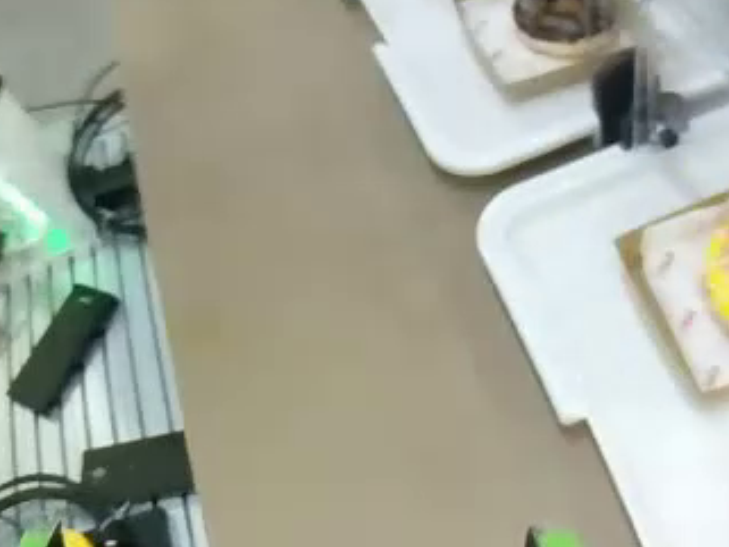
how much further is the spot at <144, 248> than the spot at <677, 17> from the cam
Around 18.1 in
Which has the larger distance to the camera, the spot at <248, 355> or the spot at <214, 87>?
The spot at <214, 87>
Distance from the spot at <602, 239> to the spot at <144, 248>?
Around 20.6 in
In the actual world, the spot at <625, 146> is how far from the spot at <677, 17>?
Around 5.9 in
